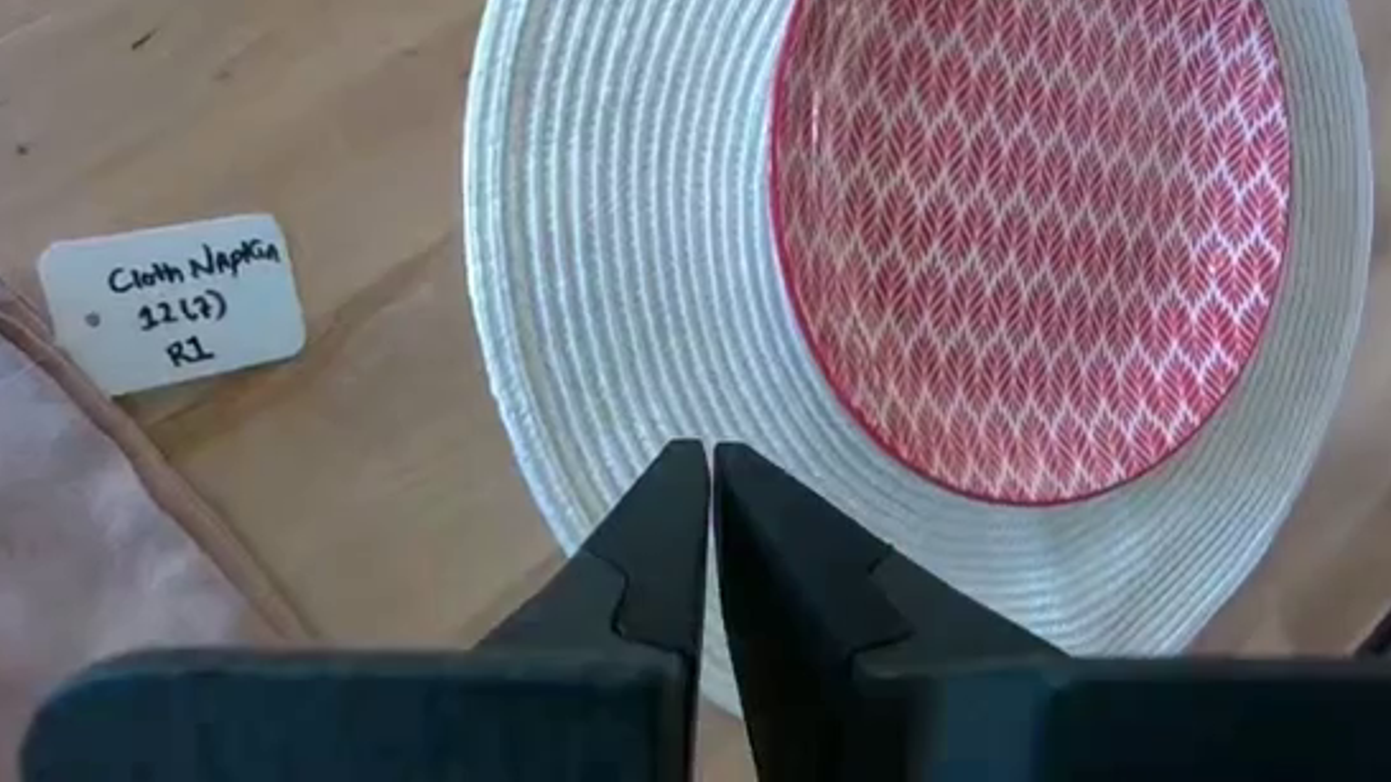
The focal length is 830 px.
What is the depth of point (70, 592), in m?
0.189
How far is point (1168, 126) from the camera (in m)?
0.287
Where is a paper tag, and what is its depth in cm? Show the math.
Pixel: (171, 299)
Opposite edges: (157, 230), (188, 377)
Span in pixels = sqrt((188 - 157)**2 + (377 - 230)**2) = 150 px
Real span ~ 3.5 cm
Distance = focal length * real span / span in pixels = 830 * 3.5 / 150 = 19.4 cm
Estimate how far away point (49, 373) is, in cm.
18.4
